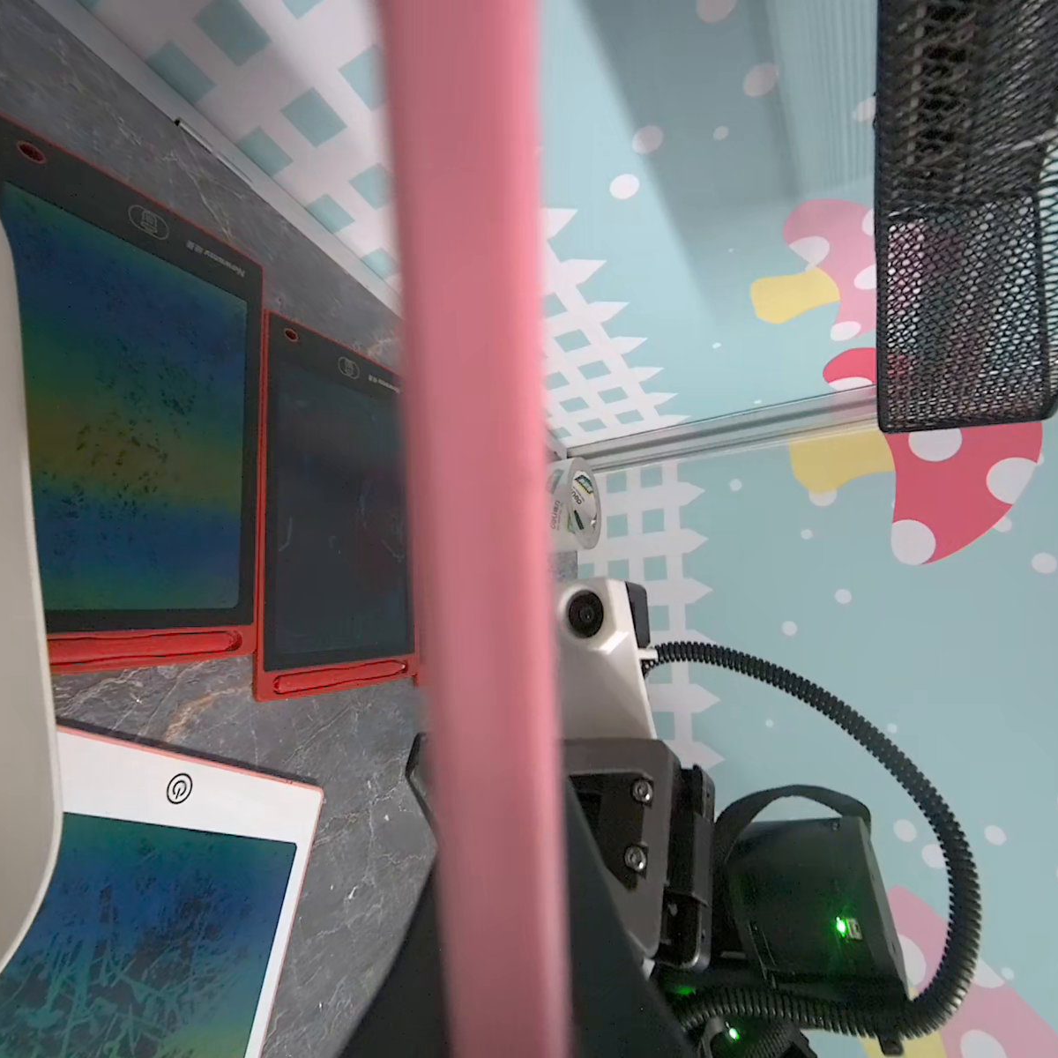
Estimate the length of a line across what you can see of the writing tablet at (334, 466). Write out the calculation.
Actual size ~ 23.2 cm
Edges: (334, 342), (334, 689)
Apparent size = 689 - 342 = 347 px
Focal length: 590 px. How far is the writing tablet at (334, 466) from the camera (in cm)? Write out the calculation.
Distance = focal length * actual size / apparent size = 590 * 23.2 / 347 = 39.4 cm
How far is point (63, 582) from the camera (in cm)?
25.9
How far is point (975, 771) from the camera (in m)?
0.56
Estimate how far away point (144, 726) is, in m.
0.28
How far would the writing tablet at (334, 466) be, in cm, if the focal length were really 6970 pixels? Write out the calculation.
Distance = focal length * actual size / apparent size = 6970 * 23.2 / 347 = 466.0 cm
